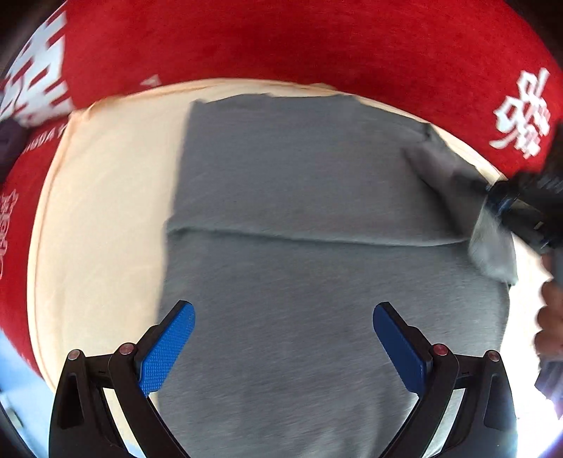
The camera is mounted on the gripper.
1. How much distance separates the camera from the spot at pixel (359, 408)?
138 millimetres
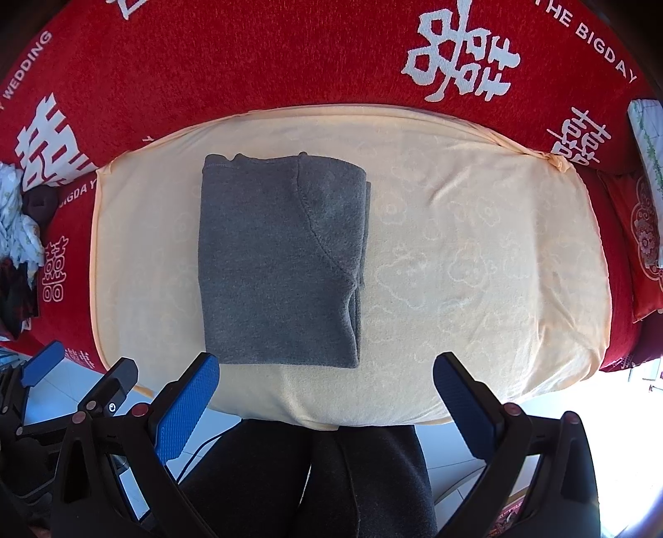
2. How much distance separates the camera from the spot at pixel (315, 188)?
295 millimetres
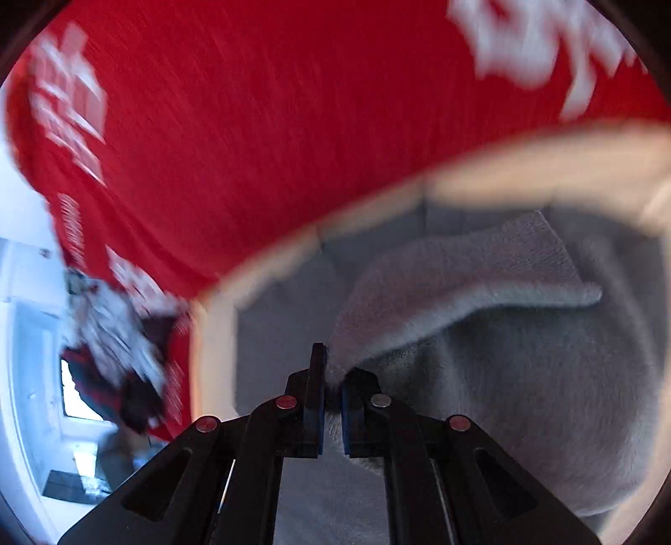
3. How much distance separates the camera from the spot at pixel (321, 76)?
139 millimetres
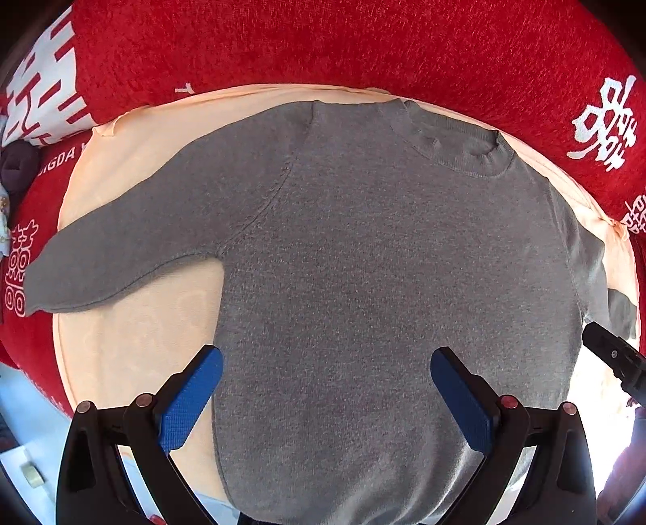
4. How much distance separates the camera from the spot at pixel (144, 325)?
187 millimetres
